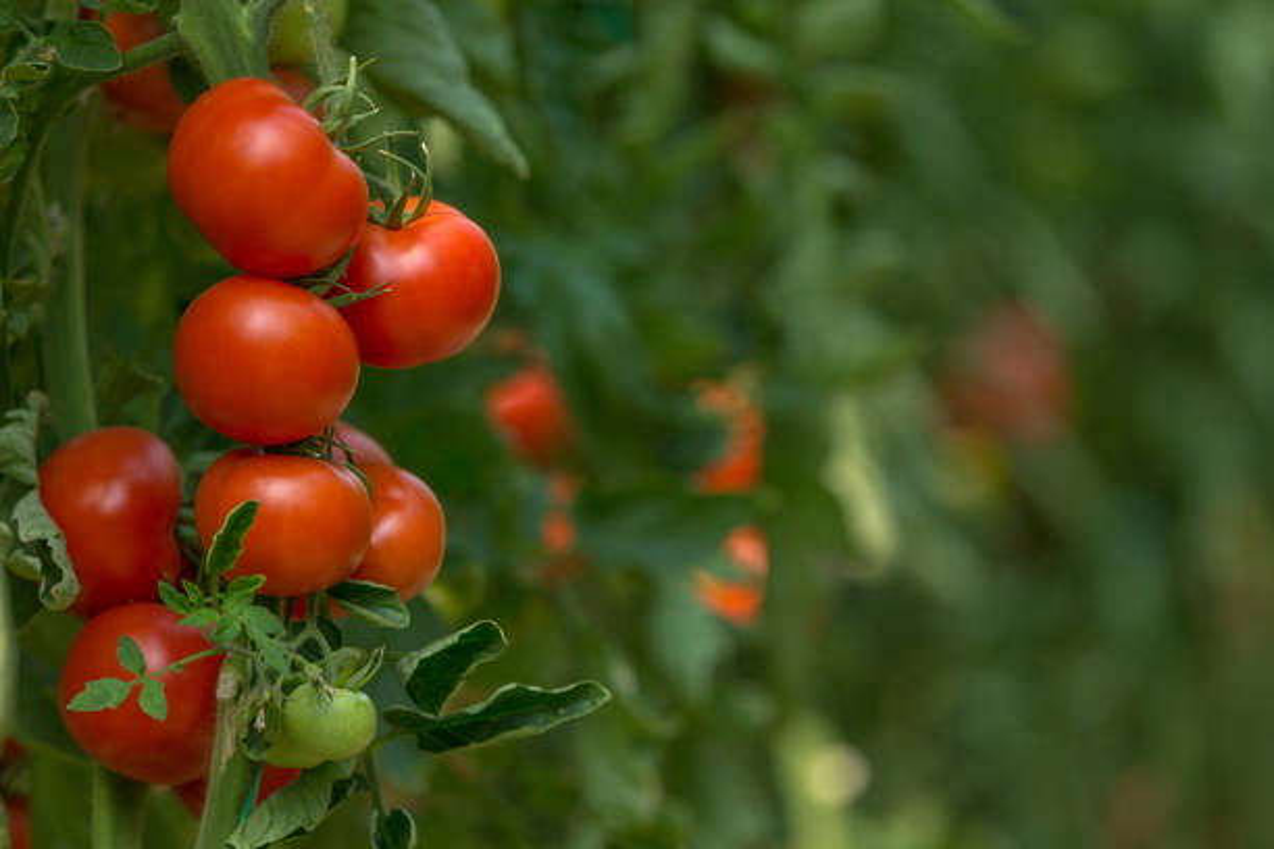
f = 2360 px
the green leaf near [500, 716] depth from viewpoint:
836 mm
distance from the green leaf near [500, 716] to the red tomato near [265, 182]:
205 mm
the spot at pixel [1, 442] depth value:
845 mm
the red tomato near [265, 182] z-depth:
795 mm
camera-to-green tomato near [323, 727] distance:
783 mm
